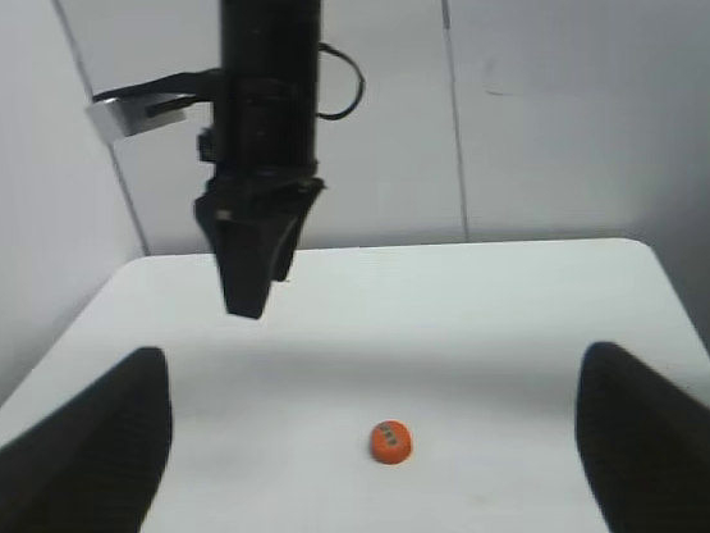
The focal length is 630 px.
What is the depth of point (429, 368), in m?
0.536
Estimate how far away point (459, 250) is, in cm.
70.3
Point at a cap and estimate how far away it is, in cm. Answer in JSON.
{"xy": [388, 441], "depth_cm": 46.1}
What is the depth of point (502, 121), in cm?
67.7
